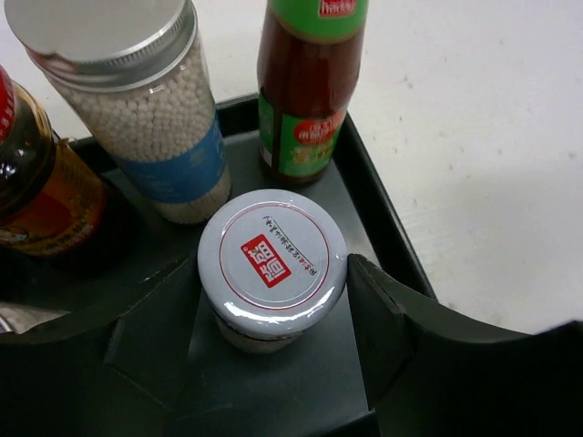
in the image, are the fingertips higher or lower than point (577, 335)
higher
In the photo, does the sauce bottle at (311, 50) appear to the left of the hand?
no
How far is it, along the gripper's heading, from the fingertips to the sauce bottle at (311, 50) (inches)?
2.5 inches
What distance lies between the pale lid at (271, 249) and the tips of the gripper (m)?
0.015 metres
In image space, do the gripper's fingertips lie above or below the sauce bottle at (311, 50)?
below
